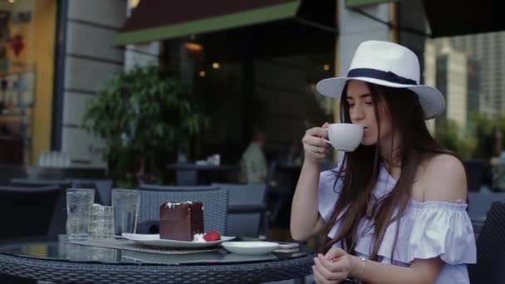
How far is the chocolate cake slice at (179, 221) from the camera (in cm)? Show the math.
Endpoints: (159, 221), (203, 221)
Real size ≈ 14.0 cm
Apparent size = 203 - 159 = 44 px
Focal length ≈ 680 px
Distance from the camera = focal length · real size / apparent size = 680 · 14.0 / 44 = 216.4 cm
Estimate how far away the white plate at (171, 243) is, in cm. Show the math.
Endpoints: (122, 236), (232, 239)
Real size ≈ 33.4 cm
Apparent size = √((232 - 122)² + (239 - 236)²) = 110 px
Distance from the camera = focal length · real size / apparent size = 680 · 33.4 / 110 = 206.5 cm
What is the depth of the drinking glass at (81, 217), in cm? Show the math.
Endpoints: (80, 188), (80, 239)
Real size ≈ 17.2 cm
Apparent size = 239 - 188 = 51 px
Distance from the camera = focal length · real size / apparent size = 680 · 17.2 / 51 = 229.3 cm
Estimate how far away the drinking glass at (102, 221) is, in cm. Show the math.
Endpoints: (100, 204), (101, 238)
Real size ≈ 11.6 cm
Apparent size = √((101 - 100)² + (238 - 204)²) = 34 px
Distance from the camera = focal length · real size / apparent size = 680 · 11.6 / 34 = 232.0 cm
